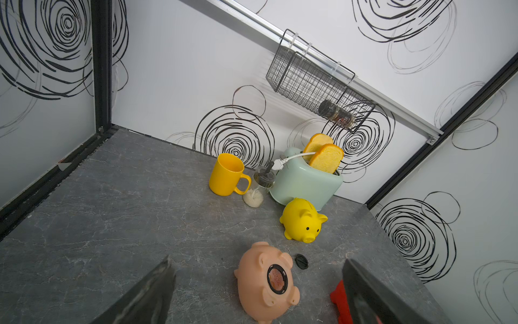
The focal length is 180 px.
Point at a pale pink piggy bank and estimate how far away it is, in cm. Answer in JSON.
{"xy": [268, 293], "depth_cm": 29.8}
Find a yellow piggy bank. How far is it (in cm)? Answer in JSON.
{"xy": [301, 219], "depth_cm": 48.8}
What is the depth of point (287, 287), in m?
0.322
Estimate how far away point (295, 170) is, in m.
0.554
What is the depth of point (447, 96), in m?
0.684
